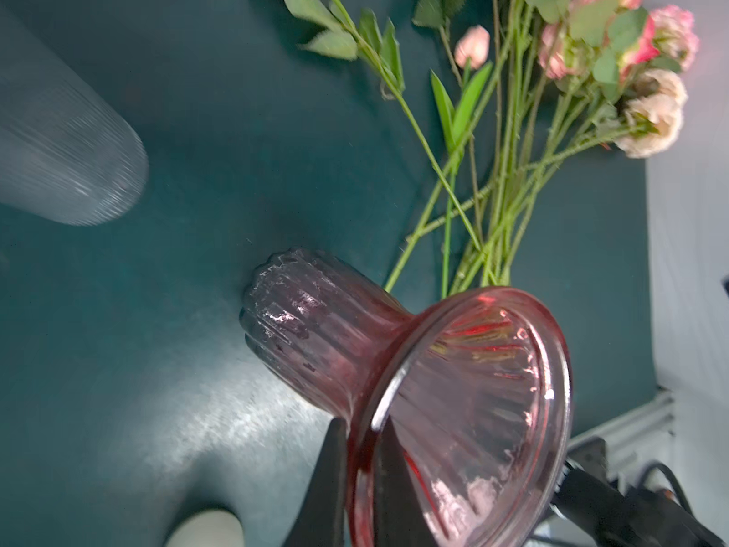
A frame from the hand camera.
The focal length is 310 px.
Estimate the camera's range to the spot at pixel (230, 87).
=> 256mm
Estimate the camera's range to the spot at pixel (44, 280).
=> 213mm
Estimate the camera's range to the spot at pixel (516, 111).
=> 383mm
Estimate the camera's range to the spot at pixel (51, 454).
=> 221mm
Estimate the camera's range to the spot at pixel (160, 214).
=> 240mm
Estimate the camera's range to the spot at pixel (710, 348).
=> 522mm
